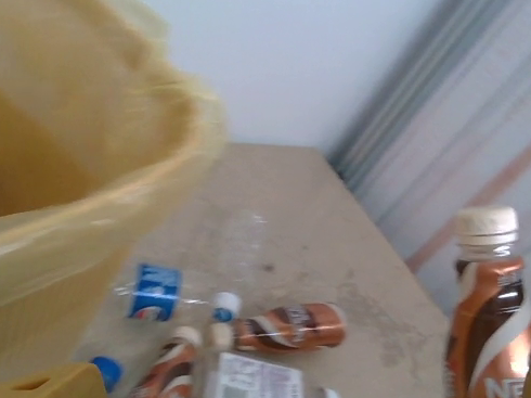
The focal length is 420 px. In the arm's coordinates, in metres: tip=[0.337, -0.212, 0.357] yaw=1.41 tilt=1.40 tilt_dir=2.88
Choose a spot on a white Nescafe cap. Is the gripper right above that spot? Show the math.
White Nescafe cap: at (488, 225)
Spot straight below the gripper: below the image
Offset right in the image ≈ 0.110 m
Offset up in the image ≈ 0.126 m
Image right, in the arm's axes = (cos(yaw), sin(yaw)) = (cos(1.41), sin(1.41)) = (0.160, 0.987)
Image up, in the arm's axes = (-sin(yaw), cos(yaw)) = (-0.987, 0.160)
Move = offset right × image right + offset up × image up = 0.110 × (0.160, 0.987) + 0.126 × (-0.987, 0.160) = (-0.107, 0.129) m
Target = tip + move = (0.337, -0.212) + (-0.107, 0.129) = (0.230, -0.083) m
Length of the move = √((-0.107)² + 0.129²) = 0.168 m
Lined up (within 0.02 m)? 0.168 ≥ 0.02, so no
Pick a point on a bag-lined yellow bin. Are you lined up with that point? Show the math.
Bag-lined yellow bin: at (90, 138)
Spot straight below the gripper: below the image
Offset right in the image ≈ -0.102 m
Offset up in the image ≈ 0.192 m
Image right, in the arm's axes = (cos(yaw), sin(yaw)) = (cos(1.41), sin(1.41)) = (0.160, 0.987)
Image up, in the arm's axes = (-sin(yaw), cos(yaw)) = (-0.987, 0.160)
Move = offset right × image right + offset up × image up = -0.102 × (0.160, 0.987) + 0.192 × (-0.987, 0.160) = (-0.206, -0.070) m
Target = tip + move = (0.337, -0.212) + (-0.206, -0.070) = (0.131, -0.282) m
Length of the move = √((-0.206)² + (-0.070)²) = 0.218 m
Lined up (within 0.02 m)? 0.218 ≥ 0.02, so no
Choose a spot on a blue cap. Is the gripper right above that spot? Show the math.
Blue cap: at (109, 367)
Spot straight below the gripper: below the image
Offset right in the image ≈ -0.029 m
Offset up in the image ≈ 0.159 m
Image right, in the arm's axes = (cos(yaw), sin(yaw)) = (cos(1.41), sin(1.41)) = (0.160, 0.987)
Image up, in the arm's axes = (-sin(yaw), cos(yaw)) = (-0.987, 0.160)
Move = offset right × image right + offset up × image up = -0.029 × (0.160, 0.987) + 0.159 × (-0.987, 0.160) = (-0.162, -0.003) m
Target = tip + move = (0.337, -0.212) + (-0.162, -0.003) = (0.175, -0.215) m
Length of the move = √((-0.162)² + (-0.003)²) = 0.162 m
Lined up (within 0.02 m)? 0.162 ≥ 0.02, so no
